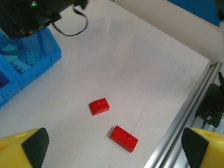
[request] Sanity check: how long is the flat brick at (123, 138) really?
[reply] around 6.3 centimetres
[request] How wide does the hand have to open to take the flat brick at (123, 138)?
[reply] Around 3.5 centimetres, I'd say.
[request] Quick one: depth of the flat brick at (123, 138)?
[reply] The flat brick at (123, 138) sits about 32.9 centimetres away.
[request] What's the actual width across the curved brick at (99, 106)?
[reply] Roughly 3.7 centimetres.
[request] How long is the curved brick at (99, 106) please?
[reply] Roughly 5.2 centimetres at its longest.
[request] Tell me which of the curved brick at (99, 106) and the aluminium rail at (196, 105) is more distant from the lens.
[reply] The aluminium rail, by depth.
